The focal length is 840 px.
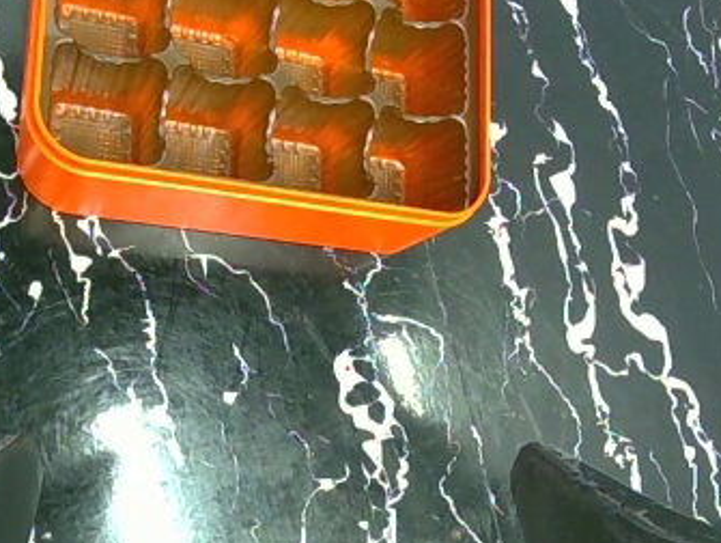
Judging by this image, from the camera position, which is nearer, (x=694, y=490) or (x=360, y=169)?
(x=360, y=169)

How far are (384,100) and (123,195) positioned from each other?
112 millimetres

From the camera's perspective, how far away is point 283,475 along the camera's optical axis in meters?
0.35

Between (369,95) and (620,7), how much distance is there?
0.21m

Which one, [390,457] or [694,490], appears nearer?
[390,457]

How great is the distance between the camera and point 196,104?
0.33 meters

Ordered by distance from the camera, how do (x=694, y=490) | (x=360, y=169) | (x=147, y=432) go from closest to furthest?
(x=147, y=432) < (x=360, y=169) < (x=694, y=490)

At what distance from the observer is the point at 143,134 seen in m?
0.33

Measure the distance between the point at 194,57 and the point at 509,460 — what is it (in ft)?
0.77

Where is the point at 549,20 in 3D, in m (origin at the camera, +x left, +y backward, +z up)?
(-0.098, -0.465, 0.131)

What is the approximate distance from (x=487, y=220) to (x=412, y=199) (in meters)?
0.06

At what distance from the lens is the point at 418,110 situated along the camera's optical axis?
0.39m

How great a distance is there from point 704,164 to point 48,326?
369 mm

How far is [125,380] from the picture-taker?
1.085 ft

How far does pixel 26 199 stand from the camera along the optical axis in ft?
1.08

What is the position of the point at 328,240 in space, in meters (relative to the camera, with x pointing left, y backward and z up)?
(0.014, -0.362, 0.013)

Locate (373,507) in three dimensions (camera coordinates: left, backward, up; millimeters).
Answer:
(-6, -367, -105)

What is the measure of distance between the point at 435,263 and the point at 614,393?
120mm

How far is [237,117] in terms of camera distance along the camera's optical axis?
34.6cm

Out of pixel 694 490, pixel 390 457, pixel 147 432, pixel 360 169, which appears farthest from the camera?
pixel 694 490

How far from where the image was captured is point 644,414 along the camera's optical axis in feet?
1.46

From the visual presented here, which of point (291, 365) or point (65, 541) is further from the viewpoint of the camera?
point (291, 365)

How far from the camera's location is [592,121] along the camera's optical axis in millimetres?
465
